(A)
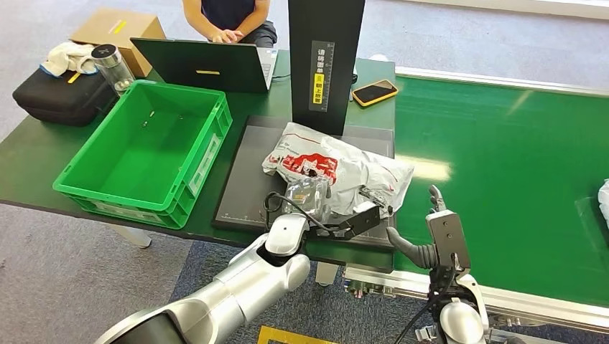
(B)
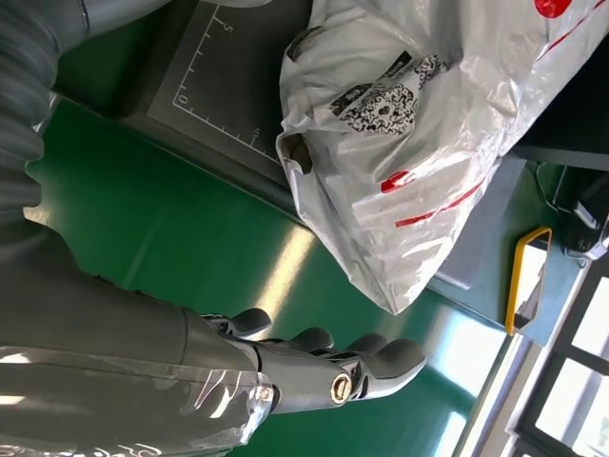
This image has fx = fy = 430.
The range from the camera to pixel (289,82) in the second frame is 9.0 inches.
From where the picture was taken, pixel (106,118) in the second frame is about 9.8 inches away.
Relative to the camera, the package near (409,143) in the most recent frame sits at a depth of 8.8 inches.
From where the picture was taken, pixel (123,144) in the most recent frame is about 10.4 inches away.
